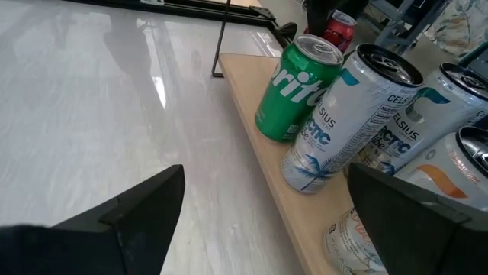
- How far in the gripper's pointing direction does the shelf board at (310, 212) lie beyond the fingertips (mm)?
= 125
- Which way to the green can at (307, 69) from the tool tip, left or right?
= right
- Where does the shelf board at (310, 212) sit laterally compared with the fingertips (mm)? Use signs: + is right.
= +63
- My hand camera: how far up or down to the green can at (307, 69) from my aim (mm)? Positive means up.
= +31
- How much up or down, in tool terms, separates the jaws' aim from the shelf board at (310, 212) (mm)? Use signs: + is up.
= -116
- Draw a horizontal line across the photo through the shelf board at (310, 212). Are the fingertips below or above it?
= above
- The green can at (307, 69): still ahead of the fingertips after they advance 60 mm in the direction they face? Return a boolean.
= true
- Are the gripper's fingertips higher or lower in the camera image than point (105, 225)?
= higher
